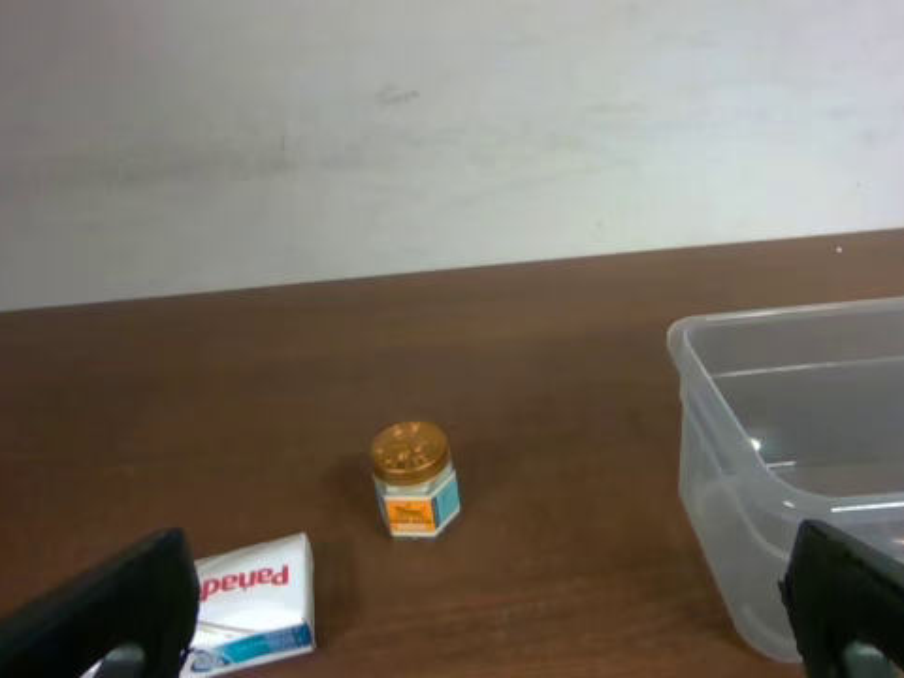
- If you push the jar sideways from its right side, as seen from the camera, does it move away from the gripper or toward the gripper?
a. away from the gripper b. toward the gripper
- a.
- Which direction, left or right, would the jar travel in this view if relocated to the gripper's other side?
a. right b. left
- a.
